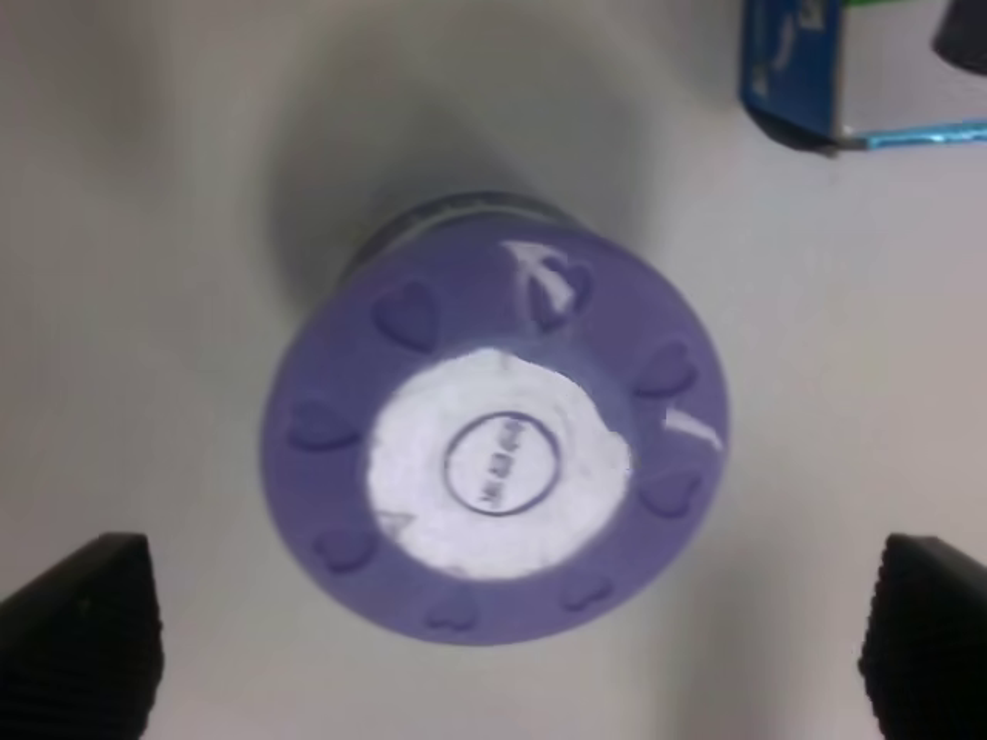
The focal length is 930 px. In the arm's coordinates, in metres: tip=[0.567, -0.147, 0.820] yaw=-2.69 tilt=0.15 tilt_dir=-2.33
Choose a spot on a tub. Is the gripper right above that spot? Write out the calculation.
Tub: at (497, 464)
Going straight down, the gripper lands at: (493, 509)
Gap right in the image: about 0.000 m
Gap up in the image: about 0.008 m
Image right, in the arm's axes = (cos(yaw), sin(yaw)) = (cos(-2.69), sin(-2.69)) = (-0.900, -0.436)
Image up, in the arm's axes = (-sin(yaw), cos(yaw)) = (0.436, -0.900)
Move = gap right * image right + gap up * image up = 0.000 * (-0.900, -0.436) + 0.008 * (0.436, -0.900) = (0.003, -0.007) m
New position = tip + move = (0.567, -0.147) + (0.003, -0.007) = (0.570, -0.154) m
Distance to move = sqrt(0.003^2 + (-0.007)^2) = 0.008 m
Lined up (within 0.02 m)? 0.008 < 0.02, so yes
